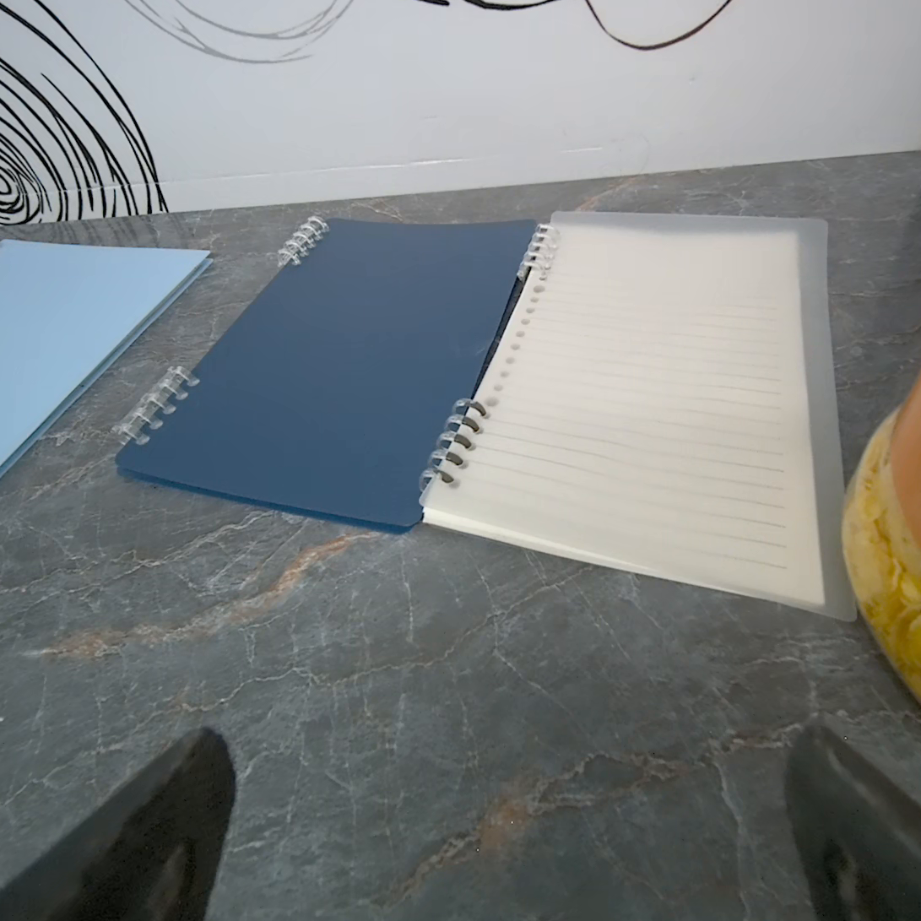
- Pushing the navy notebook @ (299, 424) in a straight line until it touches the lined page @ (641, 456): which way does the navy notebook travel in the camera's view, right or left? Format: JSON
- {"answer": "right"}
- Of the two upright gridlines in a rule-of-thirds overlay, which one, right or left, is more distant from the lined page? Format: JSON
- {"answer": "left"}
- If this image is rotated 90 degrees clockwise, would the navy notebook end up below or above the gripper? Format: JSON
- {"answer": "above"}
